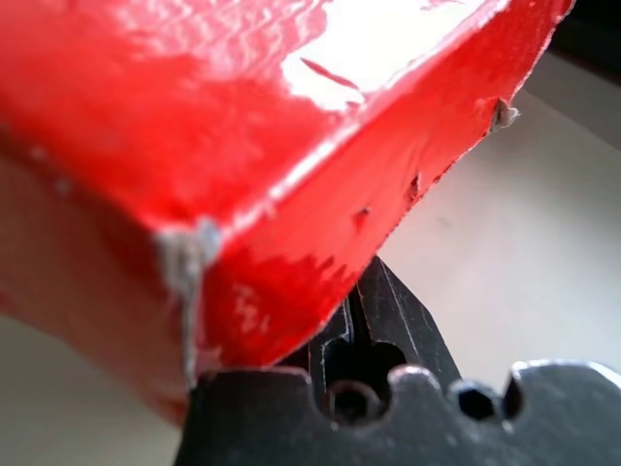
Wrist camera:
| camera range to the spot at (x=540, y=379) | 0.052 meters |
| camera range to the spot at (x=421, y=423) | 0.048 meters |
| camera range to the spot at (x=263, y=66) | 0.056 meters |
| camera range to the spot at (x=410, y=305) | 0.072 meters |
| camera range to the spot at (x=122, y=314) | 0.061 meters |
